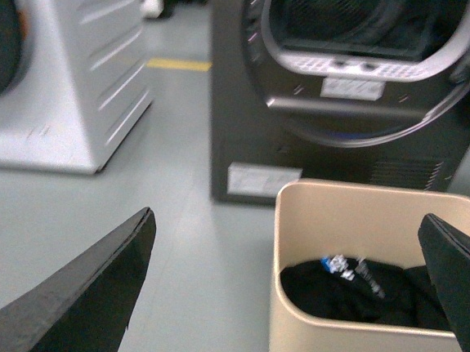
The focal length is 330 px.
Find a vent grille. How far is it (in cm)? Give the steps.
Location: (409, 174)
Edge pixels: (372, 175), (438, 175)
Apparent size = 438 - 372 = 66 px
Real size: about 15.8 cm
Depth = focal length * real size / apparent size = 330 * 15.8 / 66 = 79.0 cm
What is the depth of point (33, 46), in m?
0.735
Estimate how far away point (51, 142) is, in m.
0.862
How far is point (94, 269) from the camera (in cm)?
7.0
